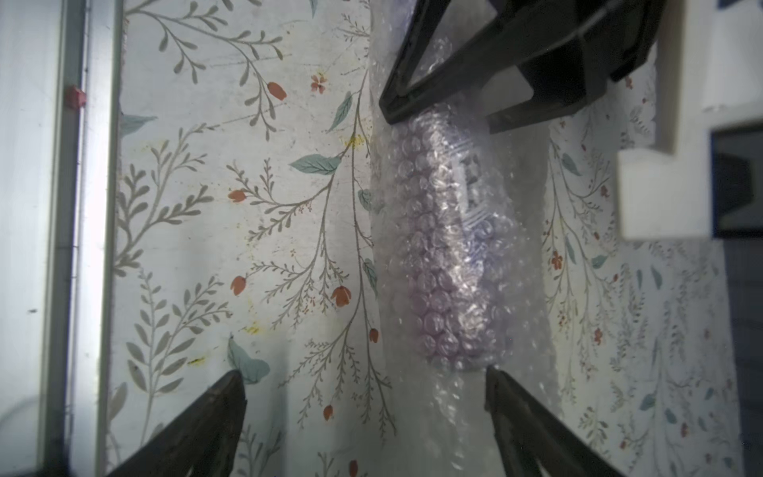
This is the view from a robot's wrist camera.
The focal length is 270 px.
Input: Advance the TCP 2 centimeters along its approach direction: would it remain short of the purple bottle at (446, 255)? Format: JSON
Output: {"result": true}
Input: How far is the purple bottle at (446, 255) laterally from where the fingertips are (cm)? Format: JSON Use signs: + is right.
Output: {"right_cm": 3.3}
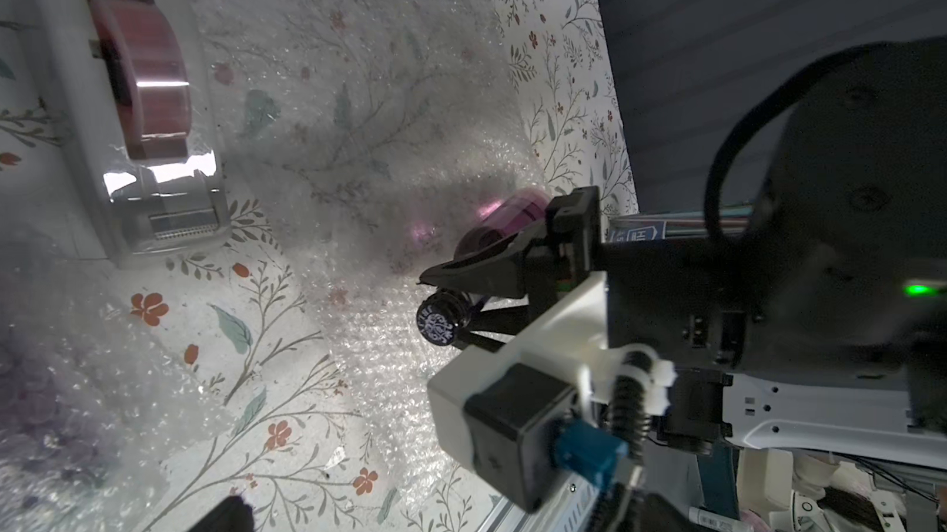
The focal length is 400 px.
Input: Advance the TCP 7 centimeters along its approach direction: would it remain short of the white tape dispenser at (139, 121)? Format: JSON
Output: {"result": true}
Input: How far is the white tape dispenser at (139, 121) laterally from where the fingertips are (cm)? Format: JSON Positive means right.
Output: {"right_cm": -12.0}
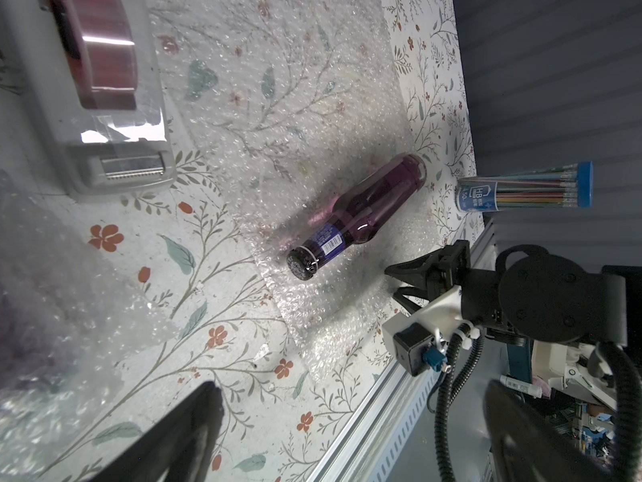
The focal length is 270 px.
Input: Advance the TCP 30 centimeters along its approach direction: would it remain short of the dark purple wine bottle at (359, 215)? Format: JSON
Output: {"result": false}
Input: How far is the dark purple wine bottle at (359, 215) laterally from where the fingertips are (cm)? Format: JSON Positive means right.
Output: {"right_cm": 0.9}
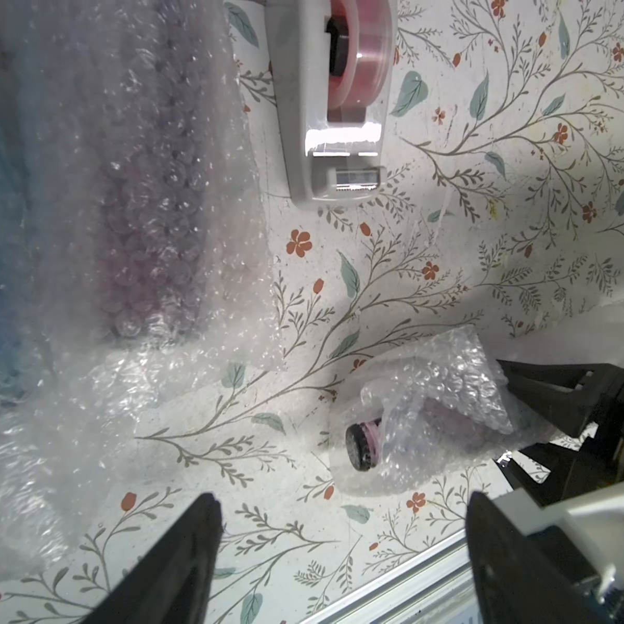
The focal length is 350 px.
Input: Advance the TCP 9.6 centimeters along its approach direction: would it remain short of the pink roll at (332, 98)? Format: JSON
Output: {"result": true}
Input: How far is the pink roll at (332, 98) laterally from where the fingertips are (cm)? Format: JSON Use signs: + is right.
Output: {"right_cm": -0.4}
